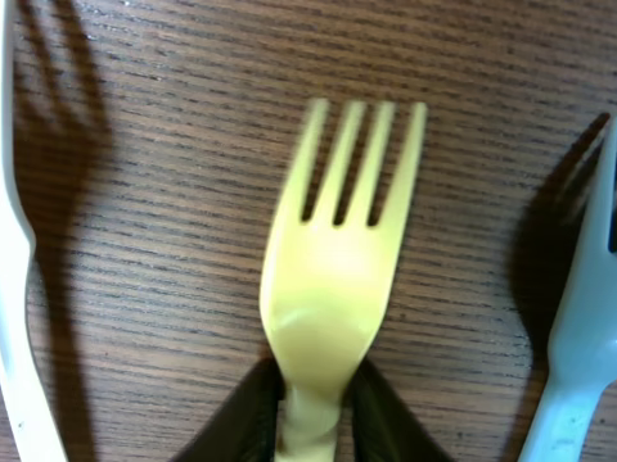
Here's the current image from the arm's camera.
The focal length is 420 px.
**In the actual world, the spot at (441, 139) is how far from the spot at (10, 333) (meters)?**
0.090

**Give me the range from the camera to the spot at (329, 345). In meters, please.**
0.084

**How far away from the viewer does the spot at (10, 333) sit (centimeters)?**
8.1

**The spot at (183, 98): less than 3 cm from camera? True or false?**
false

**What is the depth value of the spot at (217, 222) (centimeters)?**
8.2

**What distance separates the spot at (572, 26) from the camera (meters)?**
0.067

